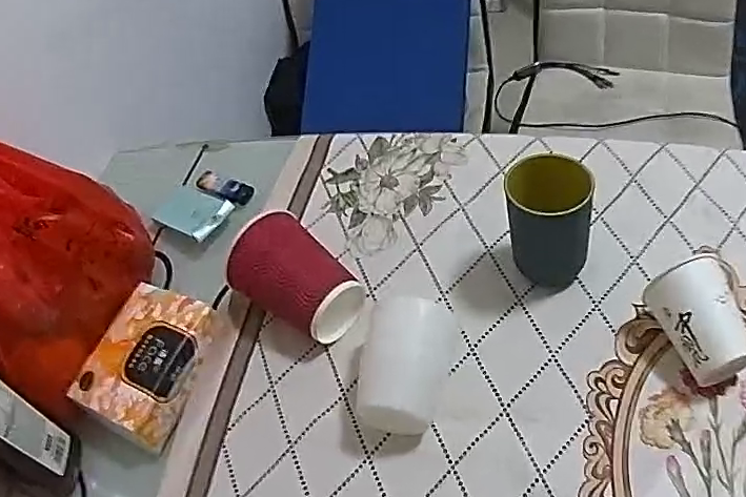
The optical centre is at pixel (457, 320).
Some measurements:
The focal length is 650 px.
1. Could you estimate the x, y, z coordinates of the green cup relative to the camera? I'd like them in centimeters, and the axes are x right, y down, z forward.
(6.3, -8.4, 49.4)
